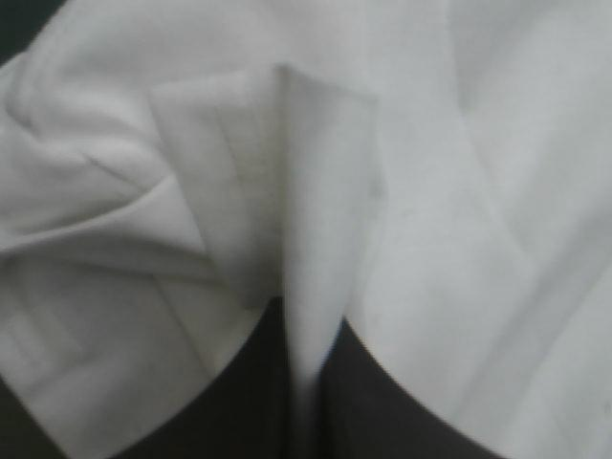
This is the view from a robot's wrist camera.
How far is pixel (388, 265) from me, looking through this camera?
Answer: 144 millimeters
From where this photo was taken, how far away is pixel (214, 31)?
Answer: 124 millimeters
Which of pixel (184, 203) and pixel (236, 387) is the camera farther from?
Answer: pixel (184, 203)
